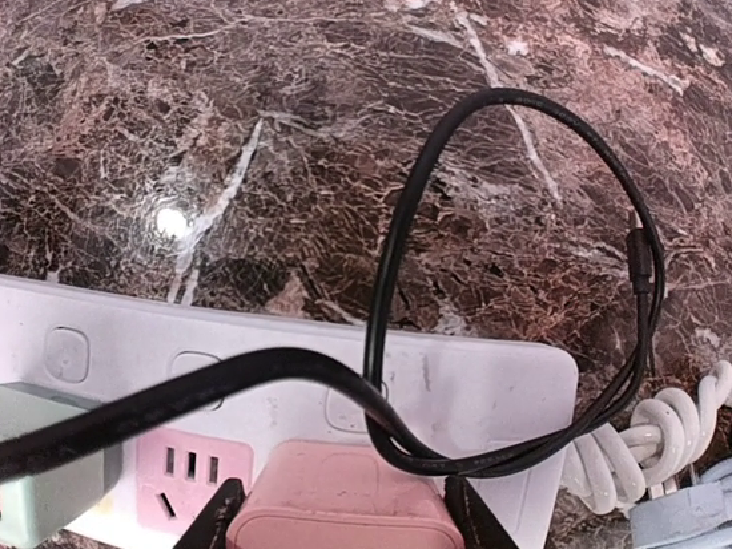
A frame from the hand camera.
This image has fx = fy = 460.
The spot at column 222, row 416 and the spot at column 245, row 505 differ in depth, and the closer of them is the spot at column 245, row 505.
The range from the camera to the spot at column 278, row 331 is 11.3 centimetres.
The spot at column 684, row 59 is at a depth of 15.6 centimetres.
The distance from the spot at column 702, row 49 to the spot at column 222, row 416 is 24.7 centimetres.
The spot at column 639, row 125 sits 15.2 centimetres from the camera.
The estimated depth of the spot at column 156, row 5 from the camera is 14.8 centimetres.
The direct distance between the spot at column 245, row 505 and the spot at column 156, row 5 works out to 18.0 centimetres.
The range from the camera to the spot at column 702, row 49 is 15.7 centimetres.
